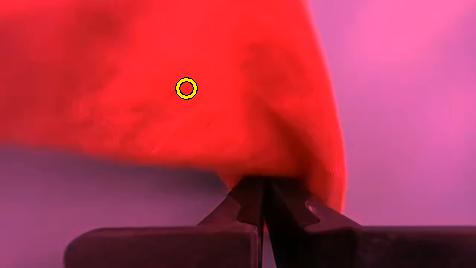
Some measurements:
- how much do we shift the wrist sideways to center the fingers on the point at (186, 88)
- left: 3.4 cm
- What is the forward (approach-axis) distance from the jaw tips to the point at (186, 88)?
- about 1.1 cm
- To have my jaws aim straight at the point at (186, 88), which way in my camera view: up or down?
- up
